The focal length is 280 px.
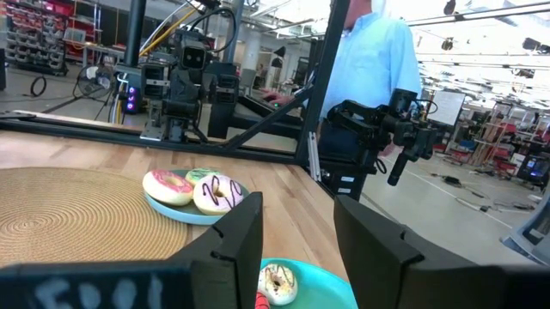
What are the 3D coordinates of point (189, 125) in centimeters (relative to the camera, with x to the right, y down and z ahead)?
(-20.9, -7.4, 66.2)

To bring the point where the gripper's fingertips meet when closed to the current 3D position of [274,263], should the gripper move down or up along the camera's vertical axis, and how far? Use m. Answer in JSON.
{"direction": "down", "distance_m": 0.092}

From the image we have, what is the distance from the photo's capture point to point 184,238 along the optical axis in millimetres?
366

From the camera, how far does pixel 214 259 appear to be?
0.058 metres

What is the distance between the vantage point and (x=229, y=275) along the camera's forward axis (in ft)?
0.174

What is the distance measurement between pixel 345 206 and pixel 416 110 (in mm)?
729

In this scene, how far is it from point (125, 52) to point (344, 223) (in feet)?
3.421

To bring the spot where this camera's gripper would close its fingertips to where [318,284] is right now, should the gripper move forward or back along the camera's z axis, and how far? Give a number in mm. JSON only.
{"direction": "forward", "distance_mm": 169}

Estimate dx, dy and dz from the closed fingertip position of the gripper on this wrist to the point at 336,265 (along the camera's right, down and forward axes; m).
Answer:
(0.072, 0.133, 0.276)

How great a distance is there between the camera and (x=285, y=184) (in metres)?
0.597

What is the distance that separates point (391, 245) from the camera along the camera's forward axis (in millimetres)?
68

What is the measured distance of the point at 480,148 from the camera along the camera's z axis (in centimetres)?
411.8

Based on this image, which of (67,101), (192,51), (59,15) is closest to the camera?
(192,51)

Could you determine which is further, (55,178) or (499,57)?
(499,57)

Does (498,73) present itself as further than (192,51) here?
Yes

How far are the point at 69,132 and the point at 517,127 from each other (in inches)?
201.67

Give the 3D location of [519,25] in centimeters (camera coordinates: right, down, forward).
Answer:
(327.3, -177.8, 372.7)

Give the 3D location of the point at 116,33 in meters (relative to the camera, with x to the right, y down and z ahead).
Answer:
(-1.895, -1.448, 3.246)

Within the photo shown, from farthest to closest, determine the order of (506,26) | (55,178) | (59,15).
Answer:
1. (506,26)
2. (59,15)
3. (55,178)

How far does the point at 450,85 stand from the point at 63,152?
16.177 feet

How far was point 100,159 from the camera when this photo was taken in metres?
0.522

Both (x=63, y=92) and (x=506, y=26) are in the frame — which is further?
(x=506, y=26)

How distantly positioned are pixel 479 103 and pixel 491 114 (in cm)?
22.9

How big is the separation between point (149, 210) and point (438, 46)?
4.805 m

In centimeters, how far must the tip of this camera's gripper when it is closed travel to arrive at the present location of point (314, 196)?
47.5

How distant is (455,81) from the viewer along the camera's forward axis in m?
4.191

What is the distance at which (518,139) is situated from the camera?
3.903 m
